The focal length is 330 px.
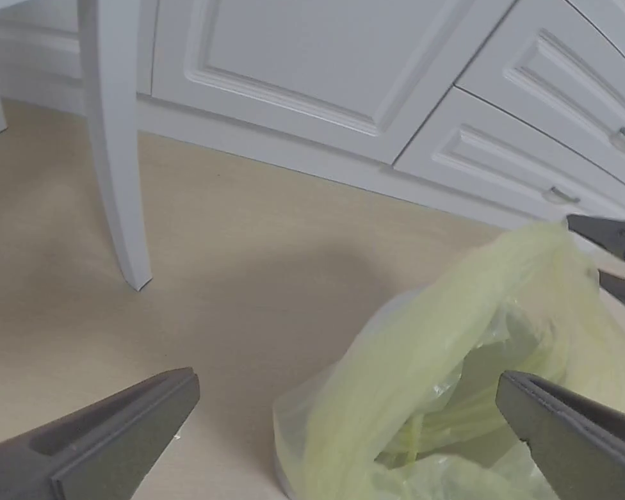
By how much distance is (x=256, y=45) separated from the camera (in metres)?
0.371

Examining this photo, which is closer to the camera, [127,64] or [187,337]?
[127,64]

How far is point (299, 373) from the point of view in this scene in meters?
0.407

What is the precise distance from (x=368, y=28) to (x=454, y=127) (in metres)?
0.214

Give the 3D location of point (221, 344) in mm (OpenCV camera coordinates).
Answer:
(-110, 114, 394)

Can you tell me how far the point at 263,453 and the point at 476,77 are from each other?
546 millimetres

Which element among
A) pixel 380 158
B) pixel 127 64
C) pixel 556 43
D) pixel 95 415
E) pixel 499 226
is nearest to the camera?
pixel 95 415

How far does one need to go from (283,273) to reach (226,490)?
28.1cm

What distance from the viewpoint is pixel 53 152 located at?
0.427 metres

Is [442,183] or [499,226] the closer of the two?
[442,183]

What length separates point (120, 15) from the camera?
13.2 cm

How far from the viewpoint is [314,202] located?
560 millimetres

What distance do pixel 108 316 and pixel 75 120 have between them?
0.340 m

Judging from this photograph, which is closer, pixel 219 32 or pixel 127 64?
pixel 127 64

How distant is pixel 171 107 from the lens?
0.461 meters

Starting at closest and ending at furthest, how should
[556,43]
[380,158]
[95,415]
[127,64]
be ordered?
[95,415]
[127,64]
[556,43]
[380,158]

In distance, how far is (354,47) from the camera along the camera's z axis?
368 millimetres

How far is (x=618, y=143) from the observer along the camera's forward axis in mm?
446

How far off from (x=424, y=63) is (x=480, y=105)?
0.118 meters

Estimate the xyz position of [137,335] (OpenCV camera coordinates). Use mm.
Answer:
(-204, 101, 365)

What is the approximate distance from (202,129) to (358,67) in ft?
0.867

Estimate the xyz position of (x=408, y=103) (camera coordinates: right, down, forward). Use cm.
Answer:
(13.7, -21.1, 43.5)

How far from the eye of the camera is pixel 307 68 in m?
0.399
